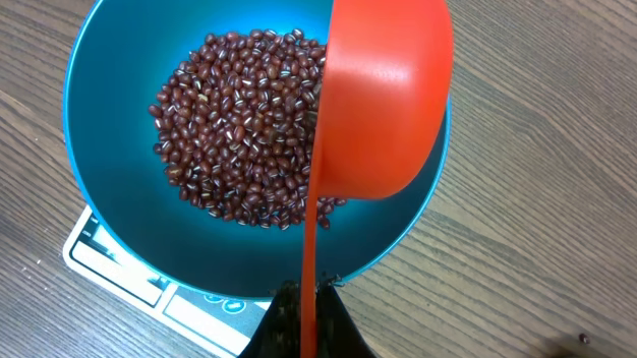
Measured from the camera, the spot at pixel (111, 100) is 15.8 cm away.
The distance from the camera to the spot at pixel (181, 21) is 17.5 cm.
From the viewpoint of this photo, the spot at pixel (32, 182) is 23.0 cm away.
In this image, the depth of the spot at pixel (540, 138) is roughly 26.1 cm.
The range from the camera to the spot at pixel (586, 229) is 26.3 cm.
